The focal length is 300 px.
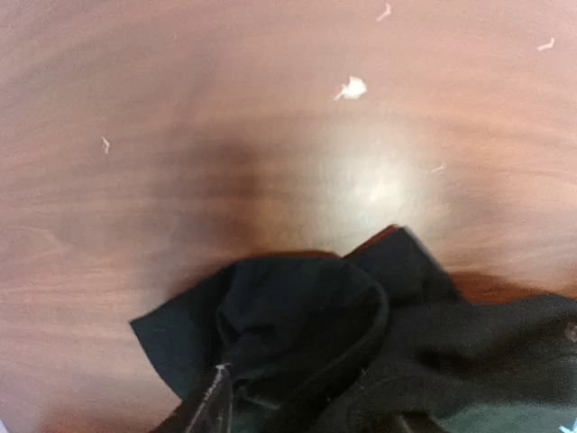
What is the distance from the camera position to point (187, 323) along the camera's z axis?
14.1cm

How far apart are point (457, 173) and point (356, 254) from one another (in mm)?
66

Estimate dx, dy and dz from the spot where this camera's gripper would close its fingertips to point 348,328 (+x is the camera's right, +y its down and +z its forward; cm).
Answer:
(2.3, -0.6, 4.0)

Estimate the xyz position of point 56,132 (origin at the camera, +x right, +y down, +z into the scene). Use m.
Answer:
(-0.141, -0.055, 0.135)

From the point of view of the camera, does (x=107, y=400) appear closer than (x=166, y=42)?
No

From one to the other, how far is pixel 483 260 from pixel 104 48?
242mm

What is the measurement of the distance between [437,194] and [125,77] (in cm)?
17.2

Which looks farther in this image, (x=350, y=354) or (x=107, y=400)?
(x=107, y=400)

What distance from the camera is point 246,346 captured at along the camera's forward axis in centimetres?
13.4

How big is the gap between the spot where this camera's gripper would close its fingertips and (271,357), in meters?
0.041

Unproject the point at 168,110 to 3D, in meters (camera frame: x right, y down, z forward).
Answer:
(-0.063, -0.057, 0.133)

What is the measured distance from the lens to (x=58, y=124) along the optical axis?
5.28 inches

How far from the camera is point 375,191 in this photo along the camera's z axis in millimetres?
137

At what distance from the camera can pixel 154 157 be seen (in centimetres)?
13.6

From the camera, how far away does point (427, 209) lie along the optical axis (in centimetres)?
13.8

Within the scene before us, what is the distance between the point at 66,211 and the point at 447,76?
0.221 metres

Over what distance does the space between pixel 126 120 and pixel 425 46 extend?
0.159 metres

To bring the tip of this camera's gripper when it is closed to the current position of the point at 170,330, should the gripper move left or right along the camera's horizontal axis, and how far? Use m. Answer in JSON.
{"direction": "left", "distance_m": 0.066}

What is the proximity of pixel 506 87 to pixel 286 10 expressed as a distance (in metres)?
0.127

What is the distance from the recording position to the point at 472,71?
12.9cm

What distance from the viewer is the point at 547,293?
0.469 ft

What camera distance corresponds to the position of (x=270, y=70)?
0.131m

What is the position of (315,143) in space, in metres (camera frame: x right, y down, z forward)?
(0.009, -0.037, 0.135)

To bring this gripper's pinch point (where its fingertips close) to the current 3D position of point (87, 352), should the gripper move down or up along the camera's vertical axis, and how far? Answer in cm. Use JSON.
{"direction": "down", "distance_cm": 2.7}
